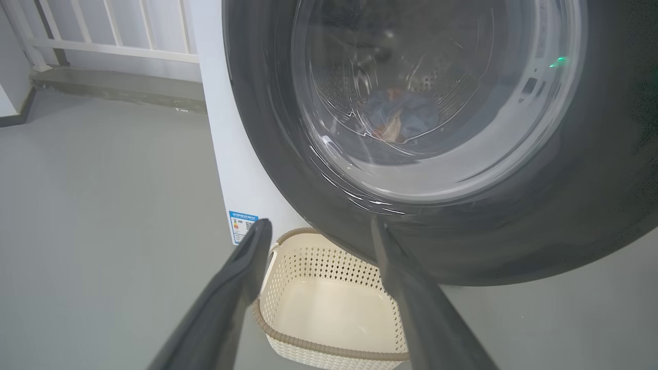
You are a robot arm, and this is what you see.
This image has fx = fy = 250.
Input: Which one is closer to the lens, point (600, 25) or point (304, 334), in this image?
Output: point (600, 25)
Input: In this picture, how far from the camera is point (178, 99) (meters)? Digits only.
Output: 1.074
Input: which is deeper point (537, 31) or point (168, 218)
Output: point (168, 218)
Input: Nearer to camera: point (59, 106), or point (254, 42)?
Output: point (254, 42)
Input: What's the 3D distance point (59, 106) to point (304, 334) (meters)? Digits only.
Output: 1.465
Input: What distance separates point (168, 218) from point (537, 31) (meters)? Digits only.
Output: 0.817
